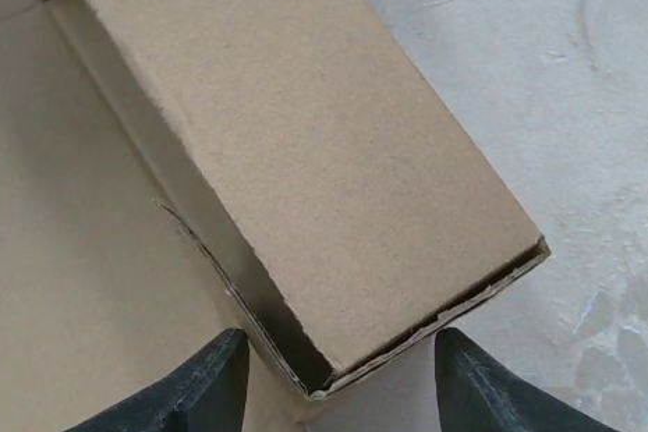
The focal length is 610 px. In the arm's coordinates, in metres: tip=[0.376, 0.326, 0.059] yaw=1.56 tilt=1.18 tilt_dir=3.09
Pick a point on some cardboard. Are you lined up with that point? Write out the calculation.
Cardboard: pixel (344, 205)
Going straight down, the gripper lands at: (339, 339)
Offset right in the image ≈ -0.003 m
Offset up in the image ≈ 0.017 m
Image right, in the arm's axes = (cos(yaw), sin(yaw)) = (cos(1.56), sin(1.56)) = (0.011, 1.000)
Image up, in the arm's axes = (-sin(yaw), cos(yaw)) = (-1.000, 0.011)
Move = offset right * image right + offset up * image up = -0.003 * (0.011, 1.000) + 0.017 * (-1.000, 0.011) = (-0.017, -0.003) m
Goal = tip + move = (0.376, 0.326) + (-0.017, -0.003) = (0.359, 0.323) m
Distance to move = sqrt((-0.017)^2 + (-0.003)^2) = 0.017 m
Lined up (within 0.02 m)? 0.017 < 0.02, so yes
